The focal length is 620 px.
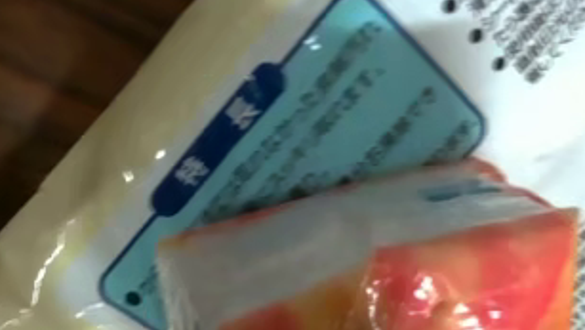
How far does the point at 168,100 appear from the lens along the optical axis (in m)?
0.10

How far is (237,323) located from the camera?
2.77 inches

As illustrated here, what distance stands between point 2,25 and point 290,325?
0.205ft

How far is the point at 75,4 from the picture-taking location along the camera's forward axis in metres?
0.10

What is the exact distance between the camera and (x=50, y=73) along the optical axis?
0.10m

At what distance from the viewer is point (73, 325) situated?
0.331 ft

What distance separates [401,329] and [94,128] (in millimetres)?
59

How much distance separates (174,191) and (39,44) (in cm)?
3.1

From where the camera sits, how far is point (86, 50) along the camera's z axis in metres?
0.10

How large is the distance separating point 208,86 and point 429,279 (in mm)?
45

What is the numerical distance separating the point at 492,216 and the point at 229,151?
1.56 inches

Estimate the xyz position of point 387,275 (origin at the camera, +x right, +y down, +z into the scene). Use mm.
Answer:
(12, 14, 75)

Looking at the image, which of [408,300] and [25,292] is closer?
[408,300]

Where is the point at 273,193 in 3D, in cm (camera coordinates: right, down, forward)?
(-0.3, 0.5, 9.7)

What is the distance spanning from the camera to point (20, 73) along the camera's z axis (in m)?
0.10

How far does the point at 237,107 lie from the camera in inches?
3.82

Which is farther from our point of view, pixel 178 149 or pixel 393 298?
pixel 178 149

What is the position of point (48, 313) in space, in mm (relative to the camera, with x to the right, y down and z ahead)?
(-41, 25, 99)

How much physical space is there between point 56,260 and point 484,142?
0.239 ft

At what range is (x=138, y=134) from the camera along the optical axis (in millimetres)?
99
